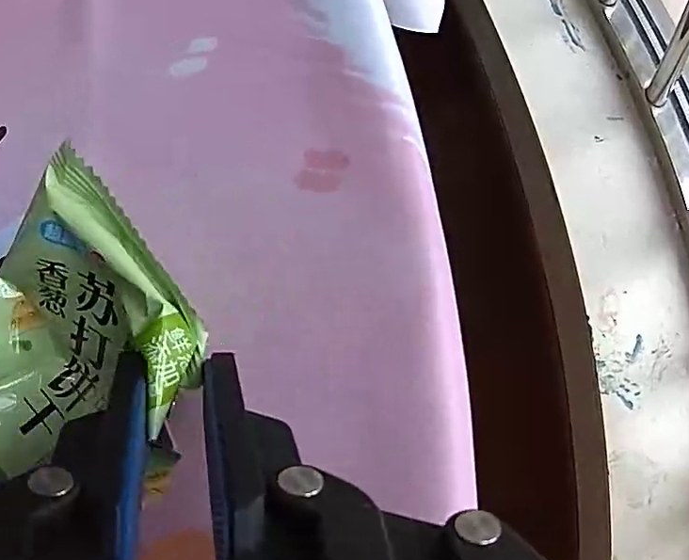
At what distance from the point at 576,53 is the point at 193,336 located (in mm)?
575

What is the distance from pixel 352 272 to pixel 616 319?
1.376ft

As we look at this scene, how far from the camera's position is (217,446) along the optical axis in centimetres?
9.2

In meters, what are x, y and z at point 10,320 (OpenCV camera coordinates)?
(-0.067, 0.010, 0.104)

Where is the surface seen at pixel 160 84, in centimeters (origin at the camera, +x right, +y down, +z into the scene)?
(-5.6, -6.2, 16.8)

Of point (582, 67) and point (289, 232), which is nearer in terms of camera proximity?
point (289, 232)

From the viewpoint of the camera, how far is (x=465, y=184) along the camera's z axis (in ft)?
2.783

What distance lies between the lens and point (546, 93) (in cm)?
54.4

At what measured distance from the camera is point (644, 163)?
50.9 centimetres

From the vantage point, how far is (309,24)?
0.545 ft

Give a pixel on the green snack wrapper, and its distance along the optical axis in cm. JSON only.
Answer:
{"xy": [80, 318], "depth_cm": 10.7}

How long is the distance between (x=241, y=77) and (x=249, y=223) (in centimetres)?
4.7

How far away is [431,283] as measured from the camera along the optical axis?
14.3 centimetres

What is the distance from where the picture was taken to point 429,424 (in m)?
0.135

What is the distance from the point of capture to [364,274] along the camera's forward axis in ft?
0.478

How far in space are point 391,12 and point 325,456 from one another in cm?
34.2

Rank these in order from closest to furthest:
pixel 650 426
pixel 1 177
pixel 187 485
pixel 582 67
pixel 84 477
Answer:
1. pixel 84 477
2. pixel 187 485
3. pixel 1 177
4. pixel 650 426
5. pixel 582 67

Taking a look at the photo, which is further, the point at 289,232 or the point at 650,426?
the point at 650,426
